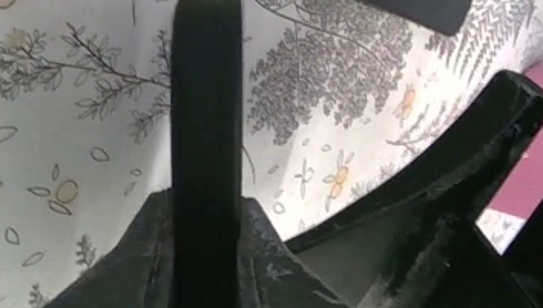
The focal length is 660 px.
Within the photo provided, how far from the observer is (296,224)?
0.991ft

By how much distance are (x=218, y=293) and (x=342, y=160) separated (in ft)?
0.705

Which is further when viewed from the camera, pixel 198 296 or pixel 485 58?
pixel 485 58

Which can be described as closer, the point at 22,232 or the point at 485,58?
the point at 22,232

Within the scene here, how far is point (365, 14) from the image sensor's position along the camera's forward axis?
279mm

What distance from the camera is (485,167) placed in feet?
0.672

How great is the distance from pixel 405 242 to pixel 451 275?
0.022m

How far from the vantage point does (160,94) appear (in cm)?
19.9

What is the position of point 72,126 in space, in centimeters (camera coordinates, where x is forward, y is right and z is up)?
(17.6, -5.4, 0.8)

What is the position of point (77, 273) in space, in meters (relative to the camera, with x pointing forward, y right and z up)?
(0.201, -0.060, -0.037)

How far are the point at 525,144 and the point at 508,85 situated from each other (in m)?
0.019

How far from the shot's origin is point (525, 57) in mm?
480

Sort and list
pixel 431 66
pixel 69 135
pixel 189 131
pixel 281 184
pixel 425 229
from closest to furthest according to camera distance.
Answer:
pixel 189 131, pixel 69 135, pixel 425 229, pixel 281 184, pixel 431 66

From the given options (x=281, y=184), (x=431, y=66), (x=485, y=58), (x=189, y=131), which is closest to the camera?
(x=189, y=131)

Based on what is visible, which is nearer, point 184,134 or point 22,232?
point 184,134

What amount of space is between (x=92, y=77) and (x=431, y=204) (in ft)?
0.356

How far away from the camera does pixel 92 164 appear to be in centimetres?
18.8

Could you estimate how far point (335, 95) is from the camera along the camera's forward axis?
0.283m

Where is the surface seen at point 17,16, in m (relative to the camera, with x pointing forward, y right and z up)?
(0.150, -0.060, 0.033)

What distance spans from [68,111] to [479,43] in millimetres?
289

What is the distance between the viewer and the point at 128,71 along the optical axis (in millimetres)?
185

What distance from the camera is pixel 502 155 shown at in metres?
0.204

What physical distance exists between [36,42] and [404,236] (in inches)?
4.89
